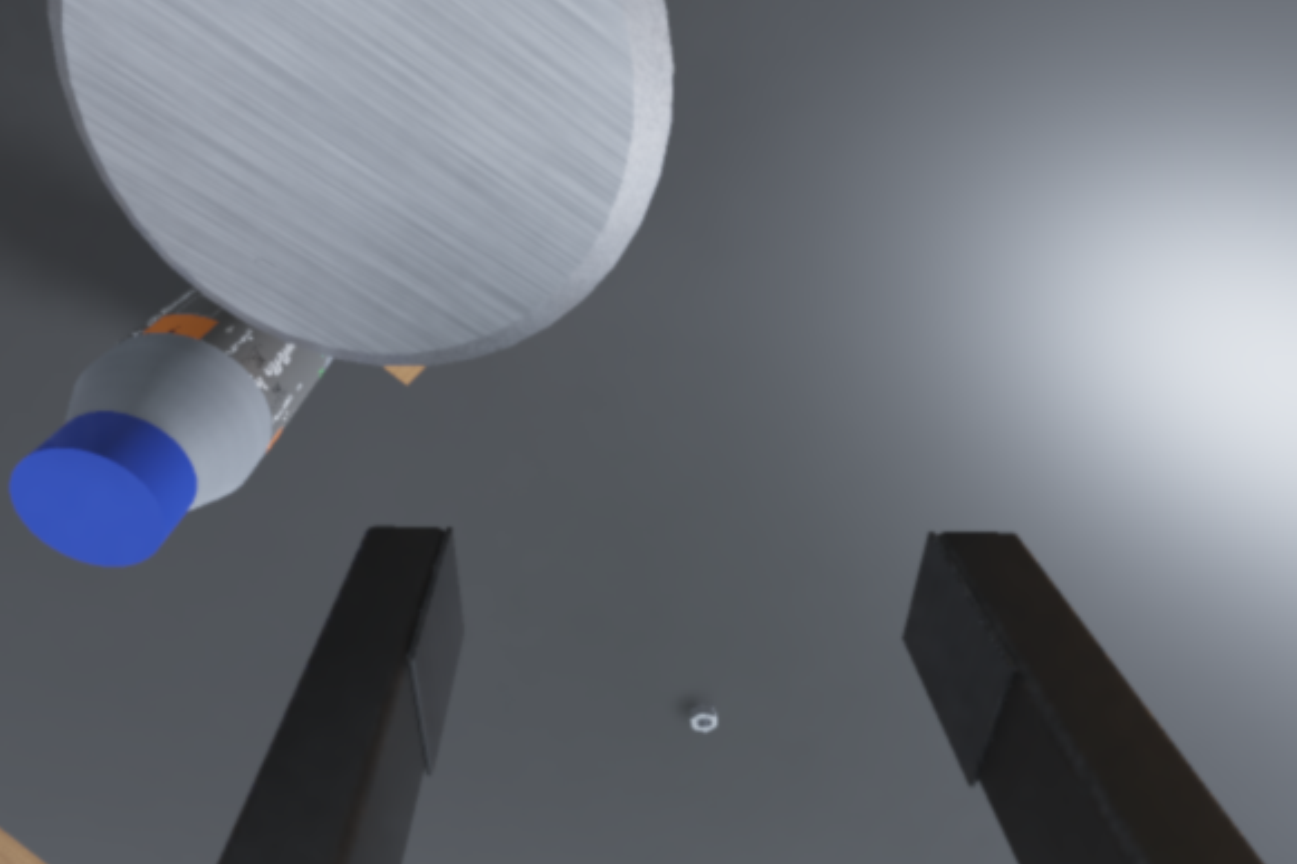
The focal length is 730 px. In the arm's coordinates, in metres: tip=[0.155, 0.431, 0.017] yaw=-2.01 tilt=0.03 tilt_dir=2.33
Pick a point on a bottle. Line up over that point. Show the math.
Bottle: at (161, 432)
Where the gripper would land: (655, 311)
Gap right in the image ≈ -0.105 m
Gap up in the image ≈ 0.008 m (measured parallel to the ground, though from here the point appears below the landing spot)
Image right, in the arm's axes = (cos(yaw), sin(yaw)) = (cos(-2.01), sin(-2.01)) = (-0.425, -0.905)
Image up, in the arm's axes = (-sin(yaw), cos(yaw)) = (0.905, -0.425)
Move = gap right × image right + gap up × image up = -0.105 × (-0.425, -0.905) + 0.008 × (0.905, -0.425) = (0.052, 0.092) m
Target = tip + move = (0.155, 0.431) + (0.052, 0.092) = (0.207, 0.523) m
Distance to move = √(0.052² + 0.092²) = 0.106 m
Lined up before moving (within 0.02 m)? 0.106 ≥ 0.02, so no
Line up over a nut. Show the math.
Nut: at (704, 717)
Where the gripper would land: (655, 311)
Gap right in the image ≈ 0.026 m
Gap up in the image ≈ -0.185 m
Image right, in the arm's axes = (cos(yaw), sin(yaw)) = (cos(-2.01), sin(-2.01)) = (-0.425, -0.905)
Image up, in the arm's axes = (-sin(yaw), cos(yaw)) = (0.905, -0.425)
Move = gap right × image right + gap up × image up = 0.026 × (-0.425, -0.905) + (-0.185) × (0.905, -0.425) = (-0.178, 0.055) m
Target = tip + move = (0.155, 0.431) + (-0.178, 0.055) = (-0.023, 0.486) m
Distance to move = √((-0.178)² + 0.055²) = 0.186 m
Lined up before moving (within 0.02 m)? 0.186 ≥ 0.02, so no
